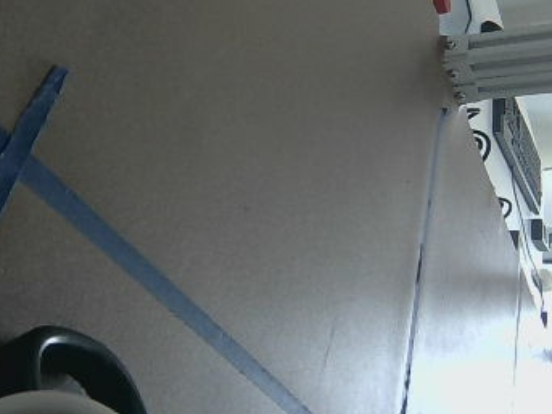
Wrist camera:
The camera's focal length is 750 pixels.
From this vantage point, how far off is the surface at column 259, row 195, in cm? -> Looks like 37.1 cm.
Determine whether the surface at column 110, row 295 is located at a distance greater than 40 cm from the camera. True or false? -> false
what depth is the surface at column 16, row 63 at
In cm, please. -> Its depth is about 22.8 cm.
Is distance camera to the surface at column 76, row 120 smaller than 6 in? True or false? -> false
